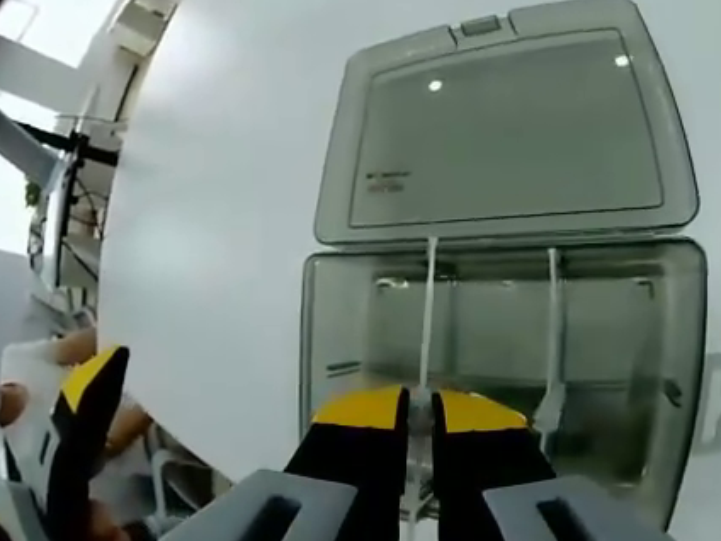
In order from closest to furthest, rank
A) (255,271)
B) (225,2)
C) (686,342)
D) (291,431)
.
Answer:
(686,342)
(291,431)
(255,271)
(225,2)

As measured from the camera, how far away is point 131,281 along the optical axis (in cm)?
42.9

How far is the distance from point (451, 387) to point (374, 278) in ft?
0.229

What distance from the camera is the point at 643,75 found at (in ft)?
0.312

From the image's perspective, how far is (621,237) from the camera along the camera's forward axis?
0.302ft

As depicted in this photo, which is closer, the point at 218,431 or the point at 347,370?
the point at 347,370

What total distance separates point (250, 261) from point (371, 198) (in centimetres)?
13.3

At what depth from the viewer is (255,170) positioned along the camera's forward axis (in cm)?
27.2

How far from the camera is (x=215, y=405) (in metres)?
0.282

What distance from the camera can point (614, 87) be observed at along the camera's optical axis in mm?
106

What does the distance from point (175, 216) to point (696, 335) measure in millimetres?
420

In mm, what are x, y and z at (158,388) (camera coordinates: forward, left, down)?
(357, 238, 141)

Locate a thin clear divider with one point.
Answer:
[427, 307]

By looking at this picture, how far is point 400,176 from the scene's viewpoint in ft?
0.526

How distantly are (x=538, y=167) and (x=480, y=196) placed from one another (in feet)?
0.087

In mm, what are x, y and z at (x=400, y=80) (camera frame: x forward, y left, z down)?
(169, -18, -99)

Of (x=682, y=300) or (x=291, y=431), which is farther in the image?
(x=291, y=431)

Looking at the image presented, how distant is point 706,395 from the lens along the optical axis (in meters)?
0.069
